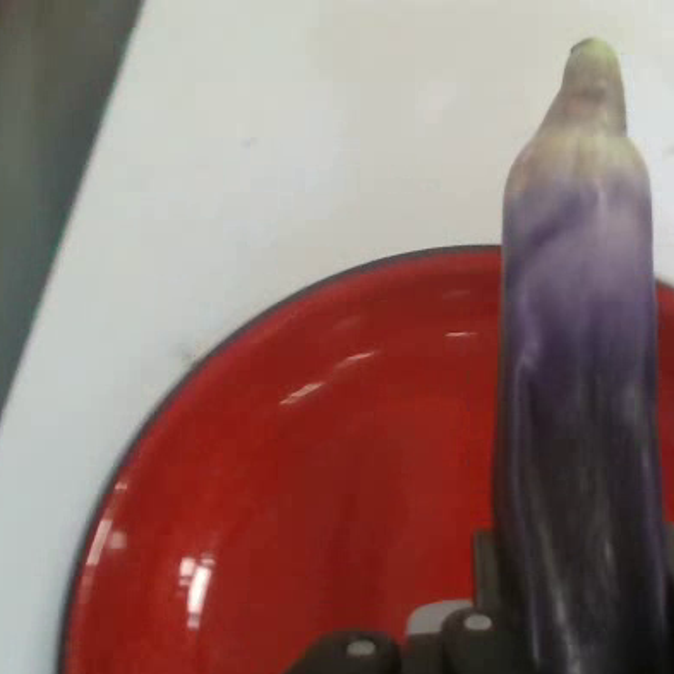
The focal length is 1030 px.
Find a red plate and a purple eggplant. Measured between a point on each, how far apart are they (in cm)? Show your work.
Red plate: pixel (297, 498), depth: about 34.5 cm
Purple eggplant: pixel (580, 523), depth: about 15.9 cm
Difference across the image: about 6.1 cm
Depth difference = 34.5 - 15.9 = 18.6 cm
Straight-line distance = sqrt(difference across the image^2 + depth difference^2) = sqrt(6.1^2 + 18.6^2) = 19.6 cm
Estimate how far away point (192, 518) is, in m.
0.337
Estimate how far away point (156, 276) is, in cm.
38.1
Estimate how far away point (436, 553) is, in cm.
33.6
